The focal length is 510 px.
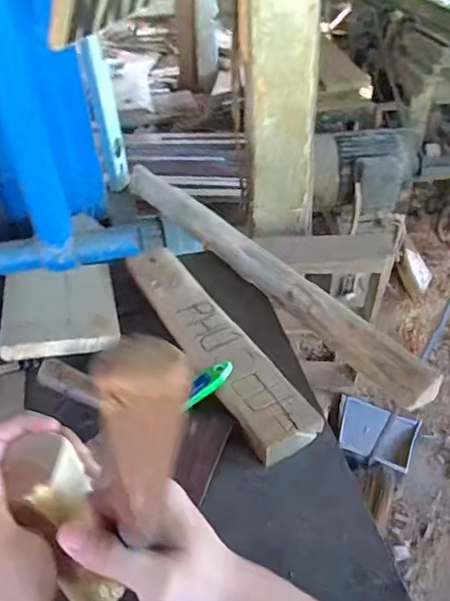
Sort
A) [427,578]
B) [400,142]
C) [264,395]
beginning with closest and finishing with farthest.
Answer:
[264,395] → [427,578] → [400,142]

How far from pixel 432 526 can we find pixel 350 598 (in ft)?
3.222

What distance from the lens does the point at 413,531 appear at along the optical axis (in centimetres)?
123.0

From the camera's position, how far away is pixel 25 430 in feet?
1.111

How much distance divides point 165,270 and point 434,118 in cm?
142.3

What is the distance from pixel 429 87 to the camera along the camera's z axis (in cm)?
162.7

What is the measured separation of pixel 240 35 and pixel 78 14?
0.680 m

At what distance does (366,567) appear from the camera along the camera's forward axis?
1.423 ft

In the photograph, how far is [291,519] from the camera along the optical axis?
46.6 centimetres

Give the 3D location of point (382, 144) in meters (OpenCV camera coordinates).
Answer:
(0.446, -0.437, 1.478)

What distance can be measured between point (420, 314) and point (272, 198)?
857 millimetres

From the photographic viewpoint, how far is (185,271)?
29.04 inches

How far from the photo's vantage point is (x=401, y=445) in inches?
54.72

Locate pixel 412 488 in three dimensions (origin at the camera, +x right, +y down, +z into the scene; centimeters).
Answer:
(50.5, 50.7, 133.1)

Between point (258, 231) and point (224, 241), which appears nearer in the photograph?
point (224, 241)

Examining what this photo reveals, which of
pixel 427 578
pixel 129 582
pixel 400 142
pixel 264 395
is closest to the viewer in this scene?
pixel 129 582

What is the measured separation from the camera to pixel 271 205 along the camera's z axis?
51.17 inches

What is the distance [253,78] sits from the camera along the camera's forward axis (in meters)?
1.159

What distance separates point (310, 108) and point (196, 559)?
109.9 centimetres

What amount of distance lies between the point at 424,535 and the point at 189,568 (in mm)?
1166

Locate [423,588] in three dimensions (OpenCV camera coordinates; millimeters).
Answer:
(458, 665, 1123)

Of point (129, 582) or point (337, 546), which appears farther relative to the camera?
point (337, 546)
